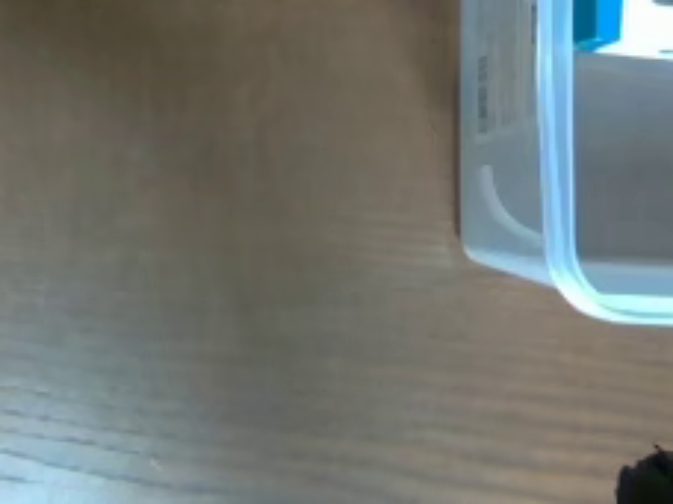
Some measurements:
From the camera, how far is the spot at pixel [4, 369]? The picture puts the spot at pixel [4, 369] at a depth of 12.7 in.
What's the camera's distance to the spot at pixel [376, 402]? The distance between the lens and the spot at pixel [376, 402] is 14.1 in.
Taking depth into account, what's the distance between the spot at pixel [612, 190] and the spot at pixel [7, 331]? Going straight from the spot at pixel [612, 190] to the spot at pixel [7, 331] covers 8.9 in.
Is it more than 10 in from the camera to the spot at pixel [612, 190]? Return a boolean. True
Is the spot at pixel [467, 440] more than 20 in from where the picture was taken? Return a boolean. False
How far off is the spot at pixel [373, 169] from whoever took this picture? Relative to the camera, the spot at pixel [373, 169] sits at a depth of 14.0 in.
